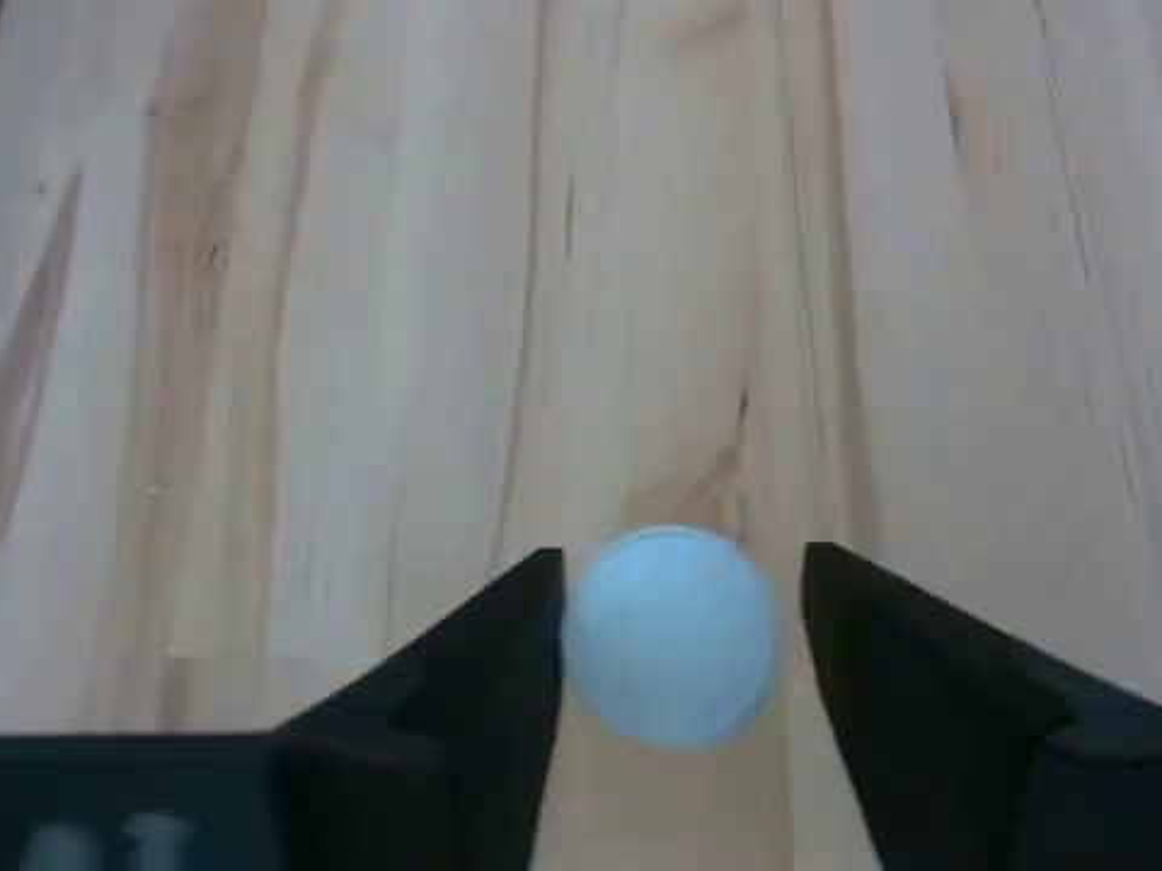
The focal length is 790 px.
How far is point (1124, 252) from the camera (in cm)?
16.0
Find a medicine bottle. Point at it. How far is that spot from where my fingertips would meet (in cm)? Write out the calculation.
Where the fingertips would meet: pixel (680, 580), depth ≈ 11.0 cm
Medicine bottle: pixel (669, 635), depth ≈ 9.3 cm
Ahead = object depth - fingertip depth = 9.3 - 11.0 = -1.7 cm
Right of the fingertips ≈ -0.3 cm
Down from the fingertips ≈ 0.4 cm
Straight-line distance = √(ahead² + right² + down²) = √((-1.7)² + (-0.3)² + 0.4²) = 1.8 cm
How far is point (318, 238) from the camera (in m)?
0.20
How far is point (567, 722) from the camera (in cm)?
15.3
